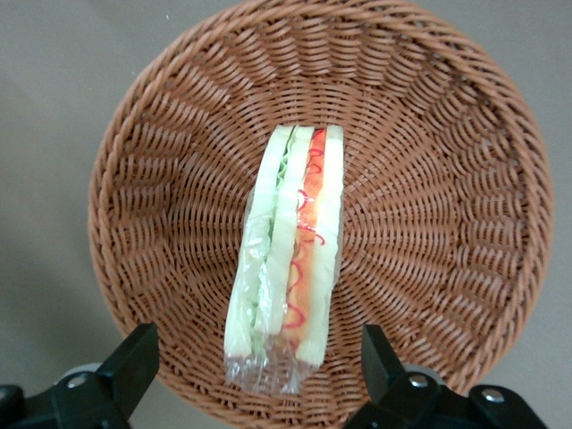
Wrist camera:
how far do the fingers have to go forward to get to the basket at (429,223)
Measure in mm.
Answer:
around 100 mm
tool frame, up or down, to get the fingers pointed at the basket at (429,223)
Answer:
up
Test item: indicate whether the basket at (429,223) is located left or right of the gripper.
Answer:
right
